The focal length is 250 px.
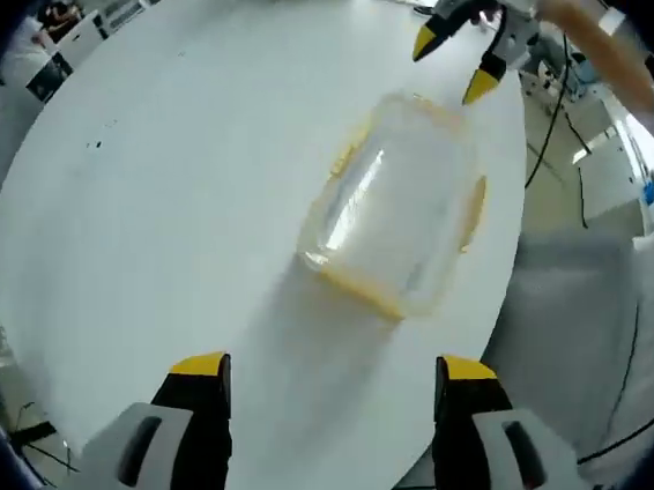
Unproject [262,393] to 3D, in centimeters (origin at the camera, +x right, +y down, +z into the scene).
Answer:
(-5.8, 13.2, 18.4)

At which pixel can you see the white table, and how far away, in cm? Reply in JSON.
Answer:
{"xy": [166, 190], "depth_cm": 21.5}

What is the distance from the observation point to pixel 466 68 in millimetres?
317

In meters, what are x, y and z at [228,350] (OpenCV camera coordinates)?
(-0.088, 0.093, 0.190)

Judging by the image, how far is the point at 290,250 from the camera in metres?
0.215

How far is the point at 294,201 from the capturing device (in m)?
0.225

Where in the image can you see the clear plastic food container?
[395,218]

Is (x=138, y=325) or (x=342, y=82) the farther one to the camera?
(x=342, y=82)

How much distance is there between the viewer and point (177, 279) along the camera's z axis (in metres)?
0.198

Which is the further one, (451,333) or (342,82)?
(342,82)

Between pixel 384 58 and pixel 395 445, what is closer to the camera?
pixel 395 445

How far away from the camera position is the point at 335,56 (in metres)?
0.281

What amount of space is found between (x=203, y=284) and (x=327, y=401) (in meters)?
0.153

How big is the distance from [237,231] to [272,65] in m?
0.243

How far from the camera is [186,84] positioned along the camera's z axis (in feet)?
0.819

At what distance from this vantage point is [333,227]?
22.3 cm

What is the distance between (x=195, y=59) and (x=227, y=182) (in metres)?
0.264

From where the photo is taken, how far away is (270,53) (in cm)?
27.2

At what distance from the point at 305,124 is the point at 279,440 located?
0.327m
